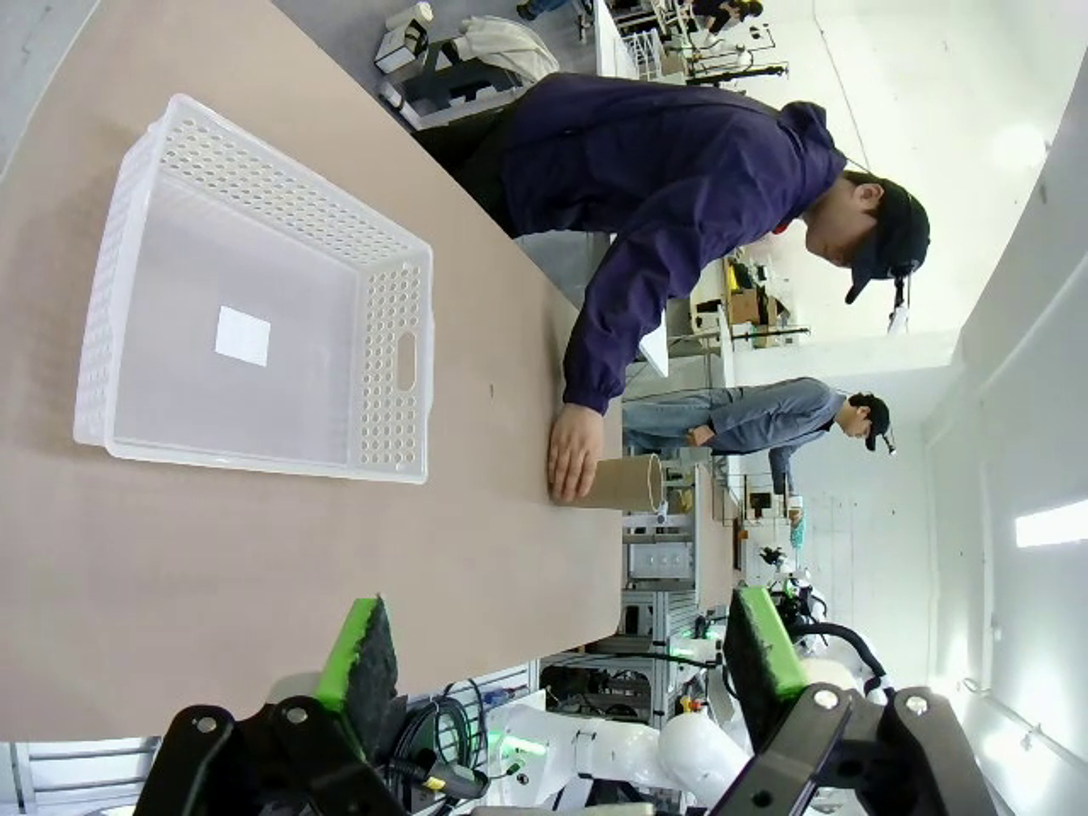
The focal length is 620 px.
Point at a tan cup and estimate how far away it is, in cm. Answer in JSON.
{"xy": [629, 483], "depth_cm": 91.1}
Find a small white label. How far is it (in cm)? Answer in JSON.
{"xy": [243, 332], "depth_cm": 42.1}
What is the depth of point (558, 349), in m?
0.987
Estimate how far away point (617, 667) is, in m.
2.376
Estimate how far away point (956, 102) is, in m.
3.150
